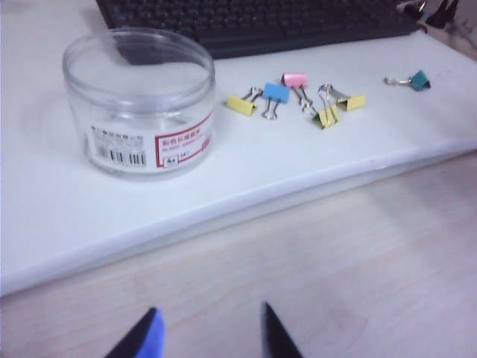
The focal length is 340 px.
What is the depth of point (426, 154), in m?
0.322
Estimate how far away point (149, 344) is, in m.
0.084
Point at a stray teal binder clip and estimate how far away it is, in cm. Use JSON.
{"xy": [419, 81], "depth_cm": 39.6}
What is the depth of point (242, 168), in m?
0.263
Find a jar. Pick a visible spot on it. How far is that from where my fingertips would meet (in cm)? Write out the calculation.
Where the fingertips would meet: at (211, 315), depth ≈ 9.5 cm
Jar: at (120, 66), depth ≈ 24.0 cm
Ahead = object depth - fingertip depth = 24.0 - 9.5 = 14.5 cm
Right of the fingertips ≈ -7.8 cm
Down from the fingertips ≈ -11.8 cm
Straight-line distance = √(ahead² + right² + down²) = √(14.5² + (-7.8)² + (-11.8)²) = 20.3 cm
